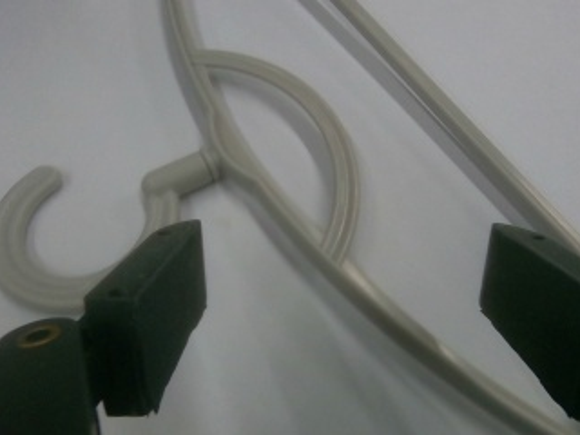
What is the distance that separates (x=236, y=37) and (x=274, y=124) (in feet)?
0.205

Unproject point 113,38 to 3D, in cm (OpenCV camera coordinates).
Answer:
(-8.8, -8.9, 19.9)

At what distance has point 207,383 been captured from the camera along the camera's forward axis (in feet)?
0.407

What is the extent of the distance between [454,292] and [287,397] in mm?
71

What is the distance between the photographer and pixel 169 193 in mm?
148

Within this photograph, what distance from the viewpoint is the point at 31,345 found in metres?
0.062

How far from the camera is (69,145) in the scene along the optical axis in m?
0.165

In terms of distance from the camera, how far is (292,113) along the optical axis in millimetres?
182

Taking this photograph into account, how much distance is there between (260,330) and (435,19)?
0.204m

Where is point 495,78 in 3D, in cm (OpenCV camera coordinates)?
(11.0, -7.4, 20.4)

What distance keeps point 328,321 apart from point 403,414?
3.7 cm

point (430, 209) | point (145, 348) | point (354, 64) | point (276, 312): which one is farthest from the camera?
point (354, 64)

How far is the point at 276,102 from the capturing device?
185 mm

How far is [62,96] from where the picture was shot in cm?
17.8

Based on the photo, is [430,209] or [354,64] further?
[354,64]

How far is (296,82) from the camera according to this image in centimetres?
18.9
